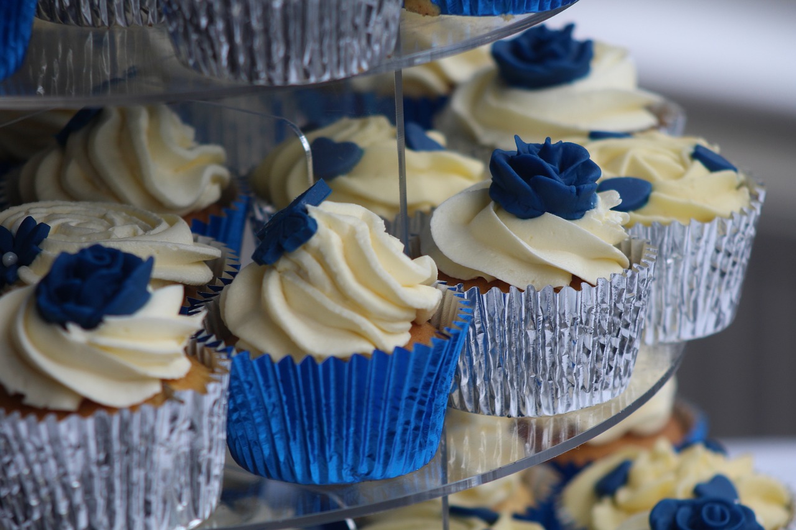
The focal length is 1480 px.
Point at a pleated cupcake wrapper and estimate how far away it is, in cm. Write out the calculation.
Position in the image: (342, 408)
Endpoints: (227, 432), (449, 382)
Apparent size = √((449 − 227)² + (432 − 382)²) = 228 px
True size ≈ 6.0 cm
Depth = focal length × true size ÷ apparent size = 1480 × 6.0 ÷ 228 = 38.9 cm
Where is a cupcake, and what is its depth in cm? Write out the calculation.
Position in the image: (336, 348)
Endpoints: (321, 181), (343, 481)
Apparent size = √((343 − 321)² + (481 − 181)²) = 301 px
True size ≈ 7.9 cm
Depth = focal length × true size ÷ apparent size = 1480 × 7.9 ÷ 301 = 38.8 cm
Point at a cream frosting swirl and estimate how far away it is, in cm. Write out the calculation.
Position in the image: (369, 170)
Endpoints: (255, 169), (485, 173)
Apparent size = √((485 − 255)² + (173 − 169)²) = 230 px
True size ≈ 7.5 cm
Depth = focal length × true size ÷ apparent size = 1480 × 7.5 ÷ 230 = 48.3 cm
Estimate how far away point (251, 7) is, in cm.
36.1
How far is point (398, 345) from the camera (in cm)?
38.5
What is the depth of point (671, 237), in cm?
47.1
